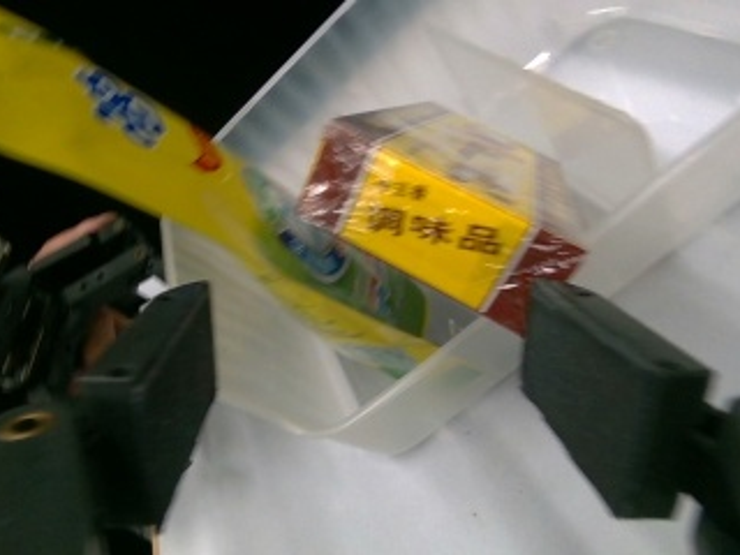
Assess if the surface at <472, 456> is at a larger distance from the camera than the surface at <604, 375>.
yes
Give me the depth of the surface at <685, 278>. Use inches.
6.8 in
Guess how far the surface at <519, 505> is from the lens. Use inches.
6.5 in
